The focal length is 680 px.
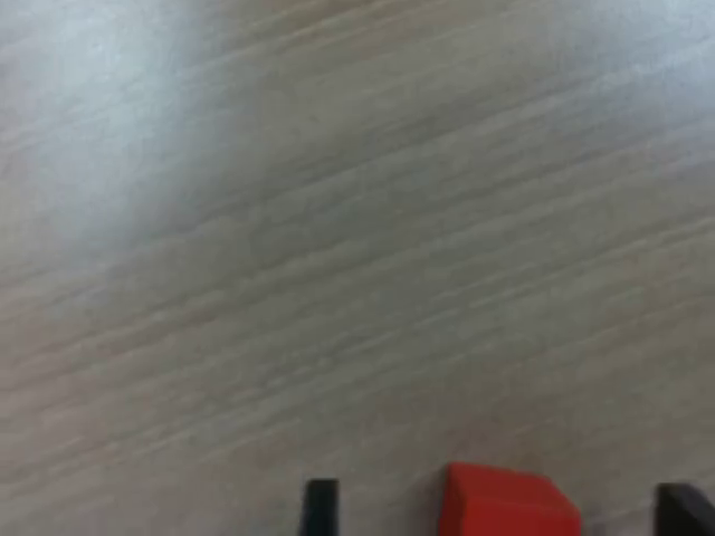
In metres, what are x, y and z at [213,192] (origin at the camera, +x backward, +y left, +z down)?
(-0.170, 0.035, -0.019)

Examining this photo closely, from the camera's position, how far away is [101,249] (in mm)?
170

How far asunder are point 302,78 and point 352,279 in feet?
0.169

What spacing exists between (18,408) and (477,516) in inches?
4.46

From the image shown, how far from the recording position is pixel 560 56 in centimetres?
17.1

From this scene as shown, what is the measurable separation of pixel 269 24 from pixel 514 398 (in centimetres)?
11.1

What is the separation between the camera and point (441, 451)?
17.2 centimetres

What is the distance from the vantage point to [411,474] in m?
0.172

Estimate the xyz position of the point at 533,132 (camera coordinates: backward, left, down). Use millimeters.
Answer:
(-171, -44, -34)

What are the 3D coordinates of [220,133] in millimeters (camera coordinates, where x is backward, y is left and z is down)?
(-170, 34, -34)

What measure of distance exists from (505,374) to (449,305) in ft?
0.073

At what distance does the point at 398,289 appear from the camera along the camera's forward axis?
171 mm

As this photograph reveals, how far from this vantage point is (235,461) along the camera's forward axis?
171 mm

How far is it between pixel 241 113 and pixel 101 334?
0.065 meters

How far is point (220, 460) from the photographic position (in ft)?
0.562

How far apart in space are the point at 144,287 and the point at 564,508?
11.0cm

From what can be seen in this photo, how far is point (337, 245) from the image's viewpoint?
0.561ft

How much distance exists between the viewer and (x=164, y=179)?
0.170 metres
